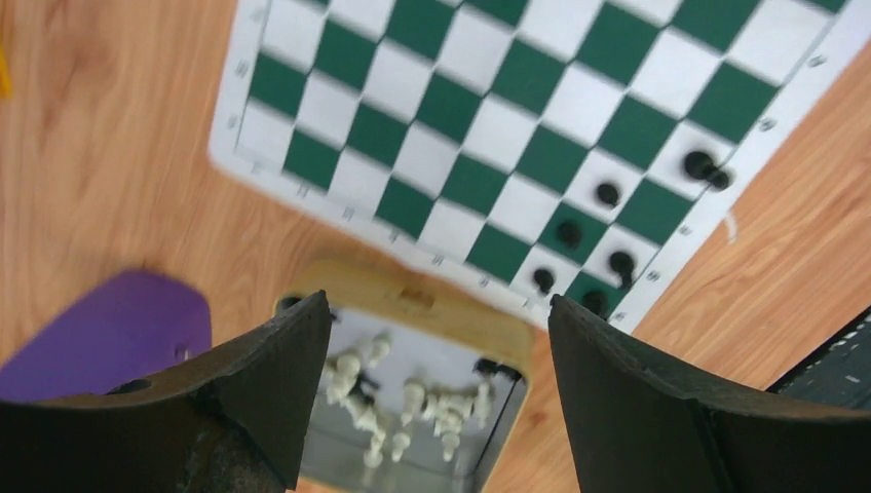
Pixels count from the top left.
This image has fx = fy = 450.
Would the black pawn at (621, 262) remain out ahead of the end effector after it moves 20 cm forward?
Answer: no
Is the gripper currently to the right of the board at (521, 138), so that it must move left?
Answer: no
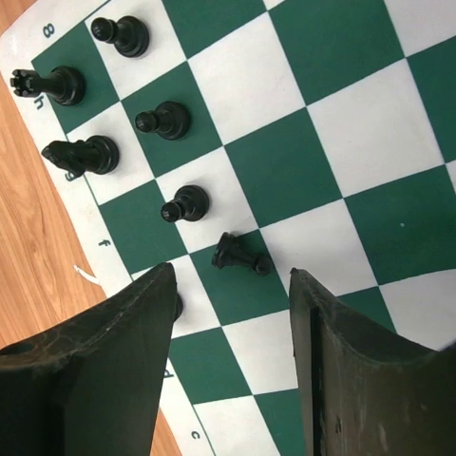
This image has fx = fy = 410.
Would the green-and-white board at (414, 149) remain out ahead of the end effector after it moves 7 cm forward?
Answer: no
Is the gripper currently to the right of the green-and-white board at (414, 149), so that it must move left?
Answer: no
